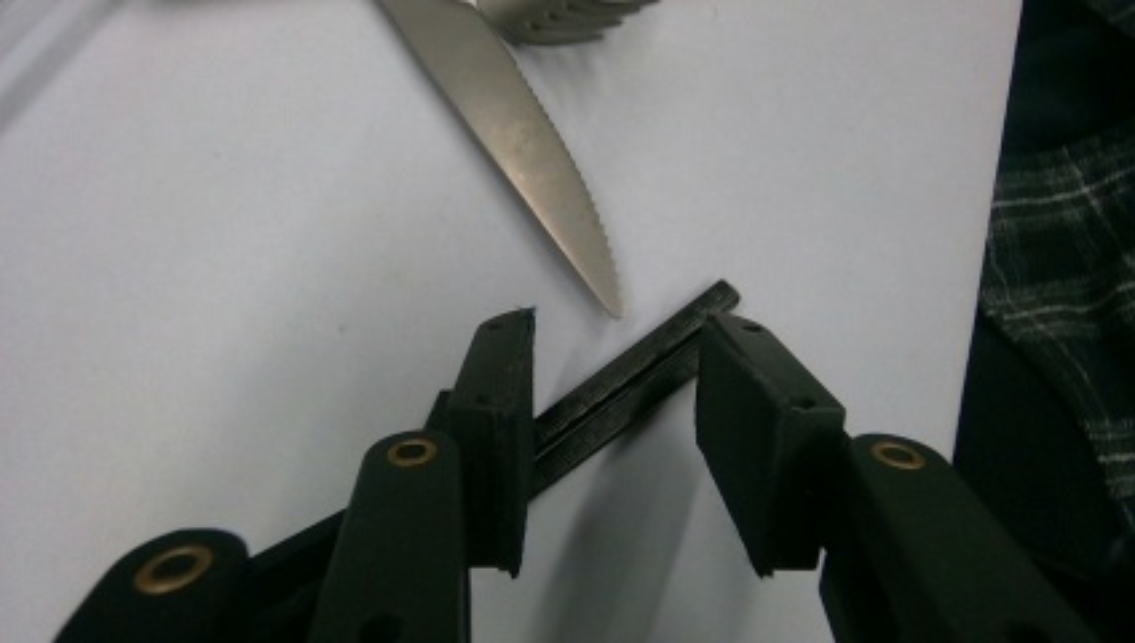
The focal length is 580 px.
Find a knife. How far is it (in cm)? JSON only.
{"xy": [461, 57], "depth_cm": 14.9}
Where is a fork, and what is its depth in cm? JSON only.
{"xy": [523, 28], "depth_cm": 15.1}
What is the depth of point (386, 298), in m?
0.13
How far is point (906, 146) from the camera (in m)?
0.14
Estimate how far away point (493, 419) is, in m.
0.07
